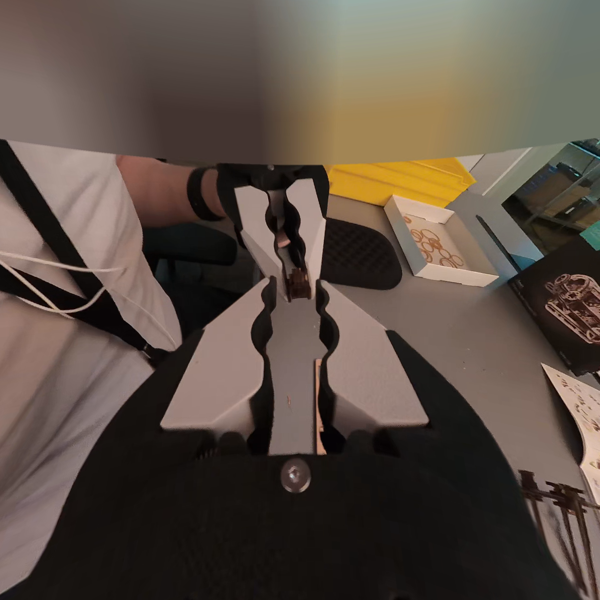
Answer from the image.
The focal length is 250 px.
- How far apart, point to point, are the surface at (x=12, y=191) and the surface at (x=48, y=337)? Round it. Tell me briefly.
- Roughly 8 cm in a straight line.
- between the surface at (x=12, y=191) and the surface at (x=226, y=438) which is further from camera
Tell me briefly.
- The surface at (x=12, y=191) lies farther out.
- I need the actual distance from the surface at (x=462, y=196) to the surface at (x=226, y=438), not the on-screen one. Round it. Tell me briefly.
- That's roughly 88 cm.
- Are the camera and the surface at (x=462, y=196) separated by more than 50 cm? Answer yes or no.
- yes
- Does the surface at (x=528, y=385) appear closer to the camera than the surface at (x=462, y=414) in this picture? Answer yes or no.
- no
